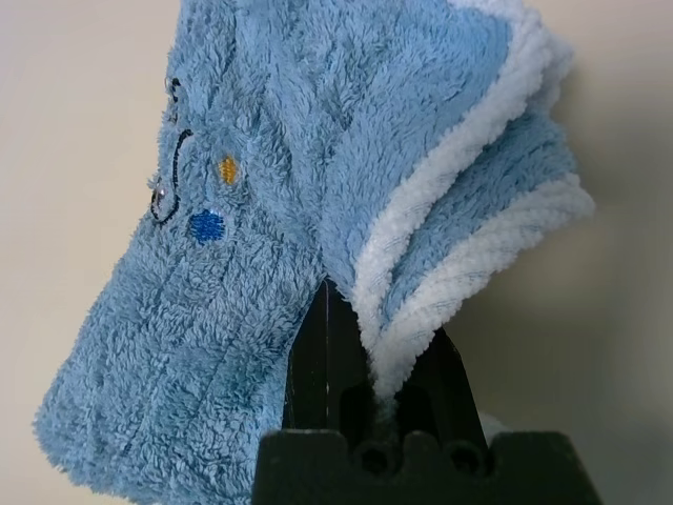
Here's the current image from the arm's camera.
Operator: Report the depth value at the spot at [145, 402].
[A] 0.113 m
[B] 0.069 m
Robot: [A]
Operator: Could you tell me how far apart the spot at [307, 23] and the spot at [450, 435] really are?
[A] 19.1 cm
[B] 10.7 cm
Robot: [B]
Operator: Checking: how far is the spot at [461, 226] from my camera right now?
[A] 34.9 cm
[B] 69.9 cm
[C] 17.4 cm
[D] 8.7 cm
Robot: [D]
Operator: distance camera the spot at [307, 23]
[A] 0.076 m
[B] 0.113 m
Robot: [B]
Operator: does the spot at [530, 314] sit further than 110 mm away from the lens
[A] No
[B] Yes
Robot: [B]
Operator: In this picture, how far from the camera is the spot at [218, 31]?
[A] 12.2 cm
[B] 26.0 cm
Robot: [A]
